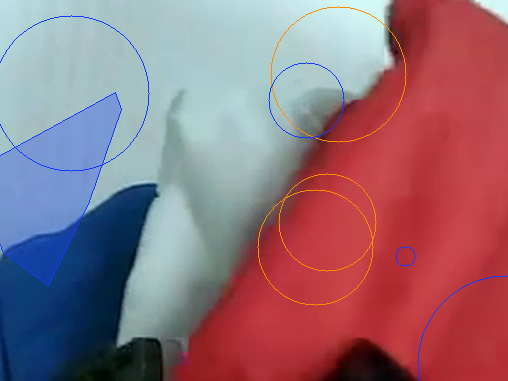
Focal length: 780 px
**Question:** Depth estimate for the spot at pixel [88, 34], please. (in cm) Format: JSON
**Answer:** {"value_cm": 20.6}

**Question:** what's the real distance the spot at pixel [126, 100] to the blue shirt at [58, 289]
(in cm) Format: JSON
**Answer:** {"value_cm": 7.0}

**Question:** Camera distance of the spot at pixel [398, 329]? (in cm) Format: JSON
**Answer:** {"value_cm": 13.5}

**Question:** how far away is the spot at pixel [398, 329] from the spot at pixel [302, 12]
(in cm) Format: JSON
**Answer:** {"value_cm": 11.0}

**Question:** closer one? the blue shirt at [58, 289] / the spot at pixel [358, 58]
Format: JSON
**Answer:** {"value": "blue shirt at [58, 289]"}

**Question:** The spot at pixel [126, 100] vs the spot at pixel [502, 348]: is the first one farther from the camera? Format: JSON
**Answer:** {"value": true}

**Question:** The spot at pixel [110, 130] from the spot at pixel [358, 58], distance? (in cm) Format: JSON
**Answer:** {"value_cm": 7.0}

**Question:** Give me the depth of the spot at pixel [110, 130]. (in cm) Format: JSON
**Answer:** {"value_cm": 20.4}

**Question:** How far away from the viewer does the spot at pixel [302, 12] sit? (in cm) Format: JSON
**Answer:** {"value_cm": 21.8}

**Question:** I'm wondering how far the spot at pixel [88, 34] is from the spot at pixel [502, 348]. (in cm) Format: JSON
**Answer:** {"value_cm": 12.8}

